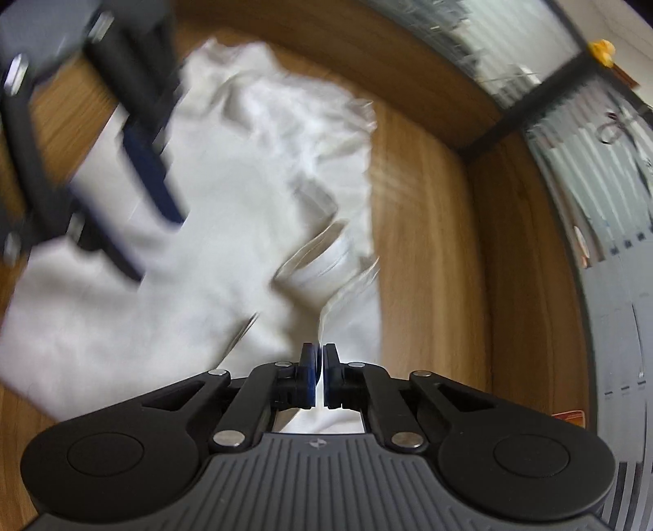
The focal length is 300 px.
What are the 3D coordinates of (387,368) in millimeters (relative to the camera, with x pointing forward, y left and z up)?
(255, -61, -81)

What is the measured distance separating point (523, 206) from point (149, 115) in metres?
0.43

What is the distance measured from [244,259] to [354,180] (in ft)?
0.51

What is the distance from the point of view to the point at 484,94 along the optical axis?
38.0cm

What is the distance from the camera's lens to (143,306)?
183mm

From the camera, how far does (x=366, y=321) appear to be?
255 mm

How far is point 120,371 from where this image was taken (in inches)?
6.33

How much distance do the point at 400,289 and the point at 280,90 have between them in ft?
0.89

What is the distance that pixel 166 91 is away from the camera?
0.11m

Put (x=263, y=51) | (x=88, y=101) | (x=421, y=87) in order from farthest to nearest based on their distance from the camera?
(x=421, y=87) > (x=263, y=51) > (x=88, y=101)

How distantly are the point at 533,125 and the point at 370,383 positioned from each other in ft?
1.70

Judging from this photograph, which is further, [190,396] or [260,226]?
[260,226]

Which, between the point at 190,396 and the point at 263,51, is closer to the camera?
the point at 190,396

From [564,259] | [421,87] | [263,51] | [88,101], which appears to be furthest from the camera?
[421,87]

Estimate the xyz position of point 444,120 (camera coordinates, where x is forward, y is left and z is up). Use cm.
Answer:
(44.7, -22.1, 27.1)

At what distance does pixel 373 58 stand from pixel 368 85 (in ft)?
0.17

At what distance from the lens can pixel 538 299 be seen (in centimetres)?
28.5

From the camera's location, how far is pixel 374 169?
349 millimetres

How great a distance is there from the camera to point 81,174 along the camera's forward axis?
18.7cm

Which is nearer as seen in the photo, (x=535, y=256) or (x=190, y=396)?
(x=190, y=396)

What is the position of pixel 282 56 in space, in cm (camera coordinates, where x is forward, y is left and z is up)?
(37.2, 5.4, 33.3)

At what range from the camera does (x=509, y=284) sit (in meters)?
0.33

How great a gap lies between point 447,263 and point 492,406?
0.31 meters
